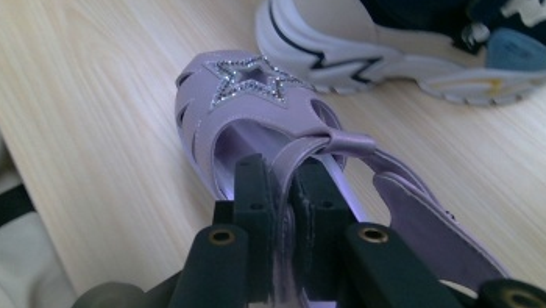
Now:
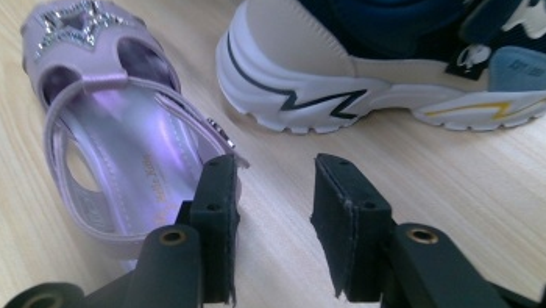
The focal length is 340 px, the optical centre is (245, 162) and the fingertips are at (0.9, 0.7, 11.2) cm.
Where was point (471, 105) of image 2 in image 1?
[469, 79]
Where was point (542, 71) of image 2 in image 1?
[530, 54]
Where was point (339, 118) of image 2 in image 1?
[357, 81]
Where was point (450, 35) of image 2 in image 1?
[459, 12]
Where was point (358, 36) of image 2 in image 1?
[383, 7]
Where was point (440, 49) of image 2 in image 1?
[449, 24]
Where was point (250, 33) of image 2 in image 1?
out of view
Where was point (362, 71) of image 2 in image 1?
[383, 39]
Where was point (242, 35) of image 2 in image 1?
out of view
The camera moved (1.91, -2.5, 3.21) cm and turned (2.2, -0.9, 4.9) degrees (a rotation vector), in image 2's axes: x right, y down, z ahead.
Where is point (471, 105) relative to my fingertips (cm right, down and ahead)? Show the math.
In image 1: (469, 79)
Lens distortion: small
Without the rotation = (469, 79) rotated by (-2.2, 0.9, -4.9) degrees = (467, 73)
Parallax in y = 73 - 105 = -32 px
Pixels from centre = 73 - 162 = -89 px
Depth = (focal length * move down - pixels from centre * move ahead) / parallax = (340 * (-2.5) - (-89) * 3.21) / (-32) = (-850 - (-285.69)) / (-32) = -564.31 / (-32) = 17.6 cm
Right of the camera = (x - centre x) * depth / focal length = (471 - 245) * 17.6 / 340 = 11.7 cm
Down from the camera = (y - centre y) * depth / focal length = (105 - 162) * 17.6 / 340 = -3.0 cm
Offset = (right, down, depth) - fingertips = (11.7, -3.0, 17.6) - (0.9, 0.7, 11.2) = (10.8, -3.7, 6.4) cm
Would the fingertips close on that exact spot? no
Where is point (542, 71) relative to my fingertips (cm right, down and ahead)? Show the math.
In image 1: (530, 54)
Lens distortion: small
Without the rotation = (530, 54) rotated by (-2.2, 0.9, -4.9) degrees = (526, 43)
Parallax in y = 43 - 71 = -28 px
Pixels from centre = 43 - 162 = -119 px
Depth = (focal length * move down - pixels from centre * move ahead) / parallax = (340 * (-2.5) - (-119) * 3.21) / (-28) = (-850 - (-381.99)) / (-28) = -468.01 / (-28) = 16.7 cm
Right of the camera = (x - centre x) * depth / focal length = (542 - 245) * 16.7 / 340 = 14.6 cm
Down from the camera = (y - centre y) * depth / focal length = (71 - 162) * 16.7 / 340 = -4.5 cm
Offset = (right, down, depth) - fingertips = (14.6, -4.5, 16.7) - (0.9, 0.7, 11.2) = (13.7, -5.2, 5.5) cm
Would the fingertips close on that exact spot? no
